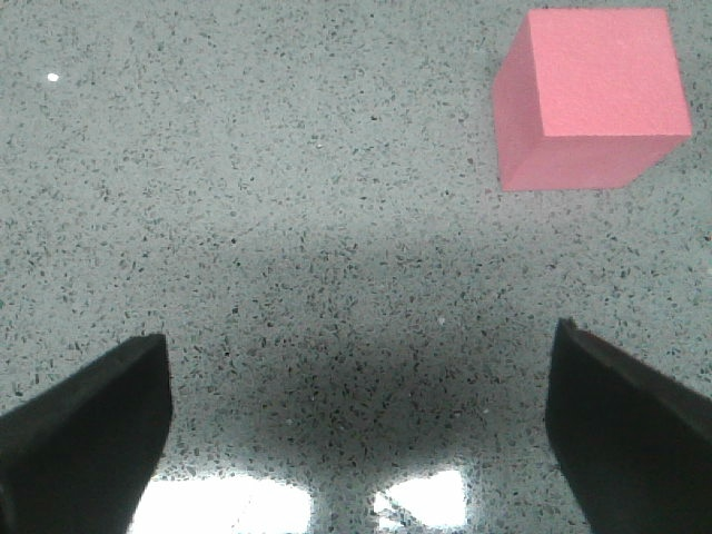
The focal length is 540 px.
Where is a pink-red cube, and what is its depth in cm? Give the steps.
Pixel: (590, 94)
Opposite edges: (494, 100), (684, 96)
Size in pixels = sqrt((684 - 494)^2 + (100 - 96)^2) = 190 px
Actual size: about 8.0 cm
Distance from the camera = focal length * actual size / size in pixels = 540 * 8.0 / 190 = 22.7 cm
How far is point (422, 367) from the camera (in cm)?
24.3
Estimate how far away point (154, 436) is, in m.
0.092
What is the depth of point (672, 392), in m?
0.075
